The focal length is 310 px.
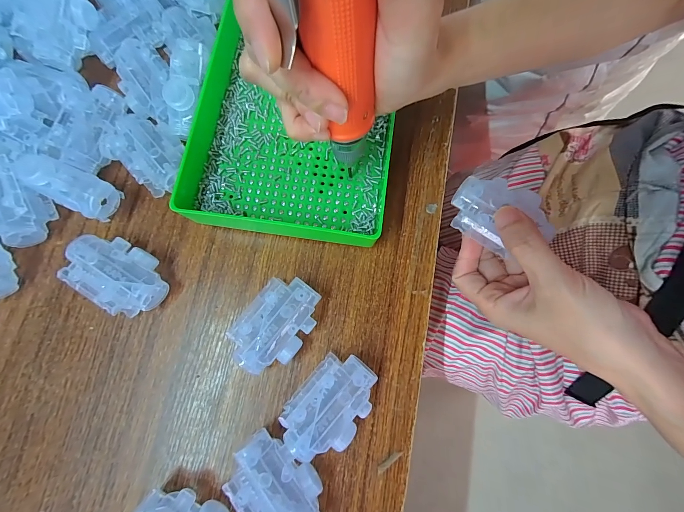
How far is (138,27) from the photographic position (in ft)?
0.86

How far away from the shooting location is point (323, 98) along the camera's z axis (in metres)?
0.14

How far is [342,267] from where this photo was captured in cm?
24.4

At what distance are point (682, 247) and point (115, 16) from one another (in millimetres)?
510

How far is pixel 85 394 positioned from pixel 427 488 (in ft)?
2.60

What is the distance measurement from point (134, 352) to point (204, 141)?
0.17 meters

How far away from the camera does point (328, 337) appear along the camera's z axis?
0.762 ft

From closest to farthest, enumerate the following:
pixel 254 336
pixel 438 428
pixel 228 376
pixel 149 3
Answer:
pixel 254 336 < pixel 228 376 < pixel 149 3 < pixel 438 428

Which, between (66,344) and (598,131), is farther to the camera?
(598,131)

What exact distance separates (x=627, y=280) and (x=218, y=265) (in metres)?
0.35

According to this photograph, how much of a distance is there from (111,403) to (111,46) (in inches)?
11.40

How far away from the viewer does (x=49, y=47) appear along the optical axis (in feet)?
0.79

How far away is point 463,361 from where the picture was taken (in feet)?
1.03

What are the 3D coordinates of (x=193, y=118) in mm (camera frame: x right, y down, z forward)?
(-114, -106, 237)

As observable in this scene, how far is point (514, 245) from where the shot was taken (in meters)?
0.19

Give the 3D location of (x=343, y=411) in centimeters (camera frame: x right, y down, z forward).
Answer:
(0.1, 10.0, 19.7)

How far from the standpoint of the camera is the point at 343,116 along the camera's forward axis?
5.90 inches

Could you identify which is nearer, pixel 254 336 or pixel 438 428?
pixel 254 336

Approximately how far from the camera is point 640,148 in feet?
0.93

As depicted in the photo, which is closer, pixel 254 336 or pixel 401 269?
pixel 254 336

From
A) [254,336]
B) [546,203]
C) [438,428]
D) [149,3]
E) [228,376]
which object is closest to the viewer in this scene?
[254,336]

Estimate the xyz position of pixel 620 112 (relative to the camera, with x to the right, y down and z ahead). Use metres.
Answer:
(0.525, -0.272, 0.580)

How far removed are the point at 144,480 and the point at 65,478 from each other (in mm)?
56
